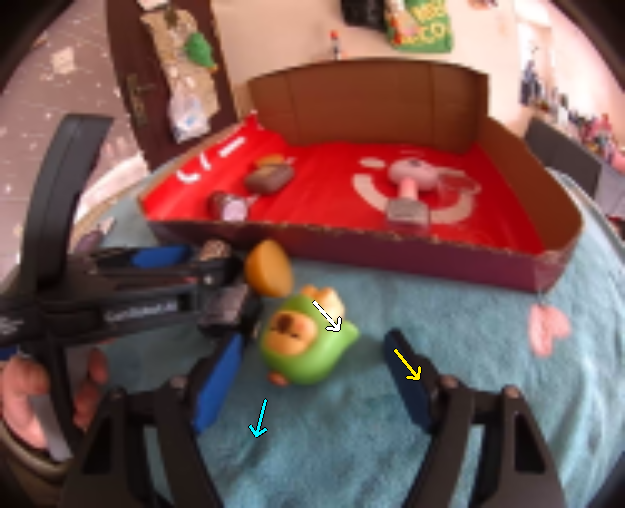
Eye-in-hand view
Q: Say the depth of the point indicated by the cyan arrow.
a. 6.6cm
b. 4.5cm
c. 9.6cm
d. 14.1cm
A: c
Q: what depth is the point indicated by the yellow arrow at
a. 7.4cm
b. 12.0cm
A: a
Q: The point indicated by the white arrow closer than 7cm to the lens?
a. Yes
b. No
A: b
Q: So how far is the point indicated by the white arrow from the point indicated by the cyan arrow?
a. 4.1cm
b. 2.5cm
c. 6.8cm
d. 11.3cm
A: c
